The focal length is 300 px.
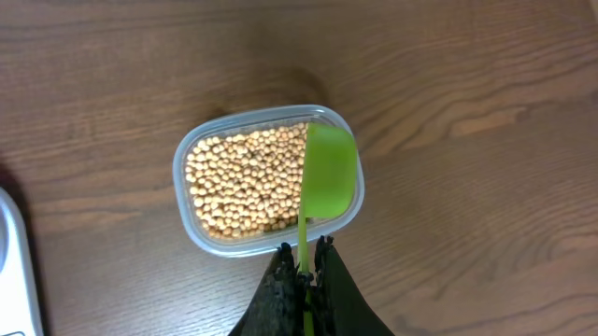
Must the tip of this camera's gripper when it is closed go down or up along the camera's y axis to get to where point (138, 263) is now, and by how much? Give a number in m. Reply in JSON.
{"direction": "down", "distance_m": 0.064}

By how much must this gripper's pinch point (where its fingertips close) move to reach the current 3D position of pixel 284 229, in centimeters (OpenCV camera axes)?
(-1.0, 2.2, 17.9)

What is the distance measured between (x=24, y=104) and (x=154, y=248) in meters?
0.19

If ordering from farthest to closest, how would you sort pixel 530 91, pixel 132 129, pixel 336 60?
1. pixel 530 91
2. pixel 336 60
3. pixel 132 129

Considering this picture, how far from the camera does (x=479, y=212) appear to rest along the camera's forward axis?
0.38 metres

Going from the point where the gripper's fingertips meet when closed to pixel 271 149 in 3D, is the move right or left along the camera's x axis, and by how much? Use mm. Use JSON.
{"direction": "left", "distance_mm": 23}

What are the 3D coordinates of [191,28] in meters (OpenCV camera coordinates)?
(-0.117, -0.154, 0.336)

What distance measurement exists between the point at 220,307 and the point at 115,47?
0.973ft

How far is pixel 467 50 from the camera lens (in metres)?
0.39

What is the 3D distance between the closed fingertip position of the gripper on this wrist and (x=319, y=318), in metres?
0.03

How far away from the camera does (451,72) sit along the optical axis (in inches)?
15.25

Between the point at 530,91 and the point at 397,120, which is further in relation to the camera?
the point at 530,91

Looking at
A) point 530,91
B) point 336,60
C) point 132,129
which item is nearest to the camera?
point 132,129

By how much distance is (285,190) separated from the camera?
11.14 inches

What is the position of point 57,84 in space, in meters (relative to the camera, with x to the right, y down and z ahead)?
(-0.244, -0.084, 0.307)

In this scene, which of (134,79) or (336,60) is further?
(336,60)

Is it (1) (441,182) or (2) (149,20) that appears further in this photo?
(1) (441,182)

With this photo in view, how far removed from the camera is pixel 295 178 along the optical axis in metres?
0.29

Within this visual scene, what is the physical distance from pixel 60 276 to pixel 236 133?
0.22 m

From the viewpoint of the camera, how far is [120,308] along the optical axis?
0.976 feet

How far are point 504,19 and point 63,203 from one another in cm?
57.8

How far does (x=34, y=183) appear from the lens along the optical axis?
295mm

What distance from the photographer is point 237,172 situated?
27.3cm

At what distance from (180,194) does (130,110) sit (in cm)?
13.2

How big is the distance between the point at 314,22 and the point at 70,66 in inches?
10.60

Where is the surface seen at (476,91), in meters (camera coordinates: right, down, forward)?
(0.235, -0.097, 0.391)

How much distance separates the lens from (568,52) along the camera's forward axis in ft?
1.39
